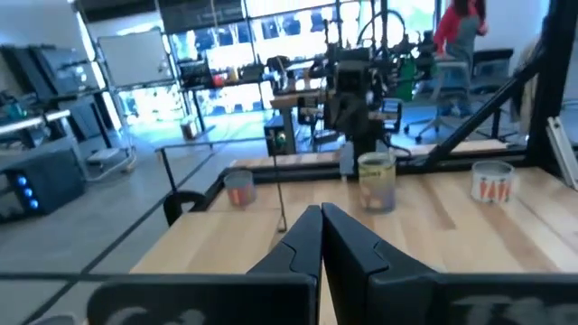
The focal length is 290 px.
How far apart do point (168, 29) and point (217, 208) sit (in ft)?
13.23

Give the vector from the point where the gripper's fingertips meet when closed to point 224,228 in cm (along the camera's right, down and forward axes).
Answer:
(-12.0, 8.5, 36.8)

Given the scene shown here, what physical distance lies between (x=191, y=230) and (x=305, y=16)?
12.344ft

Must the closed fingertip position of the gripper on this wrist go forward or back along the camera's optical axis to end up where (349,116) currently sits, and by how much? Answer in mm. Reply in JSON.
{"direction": "forward", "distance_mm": 381}

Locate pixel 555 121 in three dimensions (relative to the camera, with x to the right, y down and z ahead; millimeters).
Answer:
(519, -86, 569)

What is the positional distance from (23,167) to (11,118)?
58.1 cm

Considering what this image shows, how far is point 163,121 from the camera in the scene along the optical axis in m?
4.18

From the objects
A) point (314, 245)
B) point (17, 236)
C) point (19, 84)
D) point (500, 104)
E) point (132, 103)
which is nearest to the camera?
point (314, 245)

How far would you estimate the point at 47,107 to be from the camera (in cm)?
308.4

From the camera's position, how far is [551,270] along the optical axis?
0.37m

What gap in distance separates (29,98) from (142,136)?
137.0cm

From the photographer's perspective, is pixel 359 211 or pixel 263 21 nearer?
pixel 359 211

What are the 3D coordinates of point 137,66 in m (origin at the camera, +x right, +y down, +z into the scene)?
(-1.981, -1.273, 3.730)

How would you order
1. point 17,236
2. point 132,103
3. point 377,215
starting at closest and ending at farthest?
point 377,215 < point 17,236 < point 132,103

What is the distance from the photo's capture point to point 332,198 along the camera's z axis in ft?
2.01

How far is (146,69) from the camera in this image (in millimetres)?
3741

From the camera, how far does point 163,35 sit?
3638 mm

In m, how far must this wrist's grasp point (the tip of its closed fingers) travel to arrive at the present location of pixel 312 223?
0.02

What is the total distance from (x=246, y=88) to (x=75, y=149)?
2050 mm

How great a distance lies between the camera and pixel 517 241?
423 mm

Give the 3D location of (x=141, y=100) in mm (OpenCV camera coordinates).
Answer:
(-2111, -908, 4079)

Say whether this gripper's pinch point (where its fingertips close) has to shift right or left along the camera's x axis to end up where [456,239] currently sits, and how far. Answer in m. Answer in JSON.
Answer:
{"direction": "right", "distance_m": 0.241}

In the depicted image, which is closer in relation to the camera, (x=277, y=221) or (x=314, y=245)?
(x=314, y=245)

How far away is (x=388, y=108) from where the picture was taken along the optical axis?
19.51 inches

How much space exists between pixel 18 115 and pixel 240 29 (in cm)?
254.3

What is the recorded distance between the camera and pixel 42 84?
131.68 inches
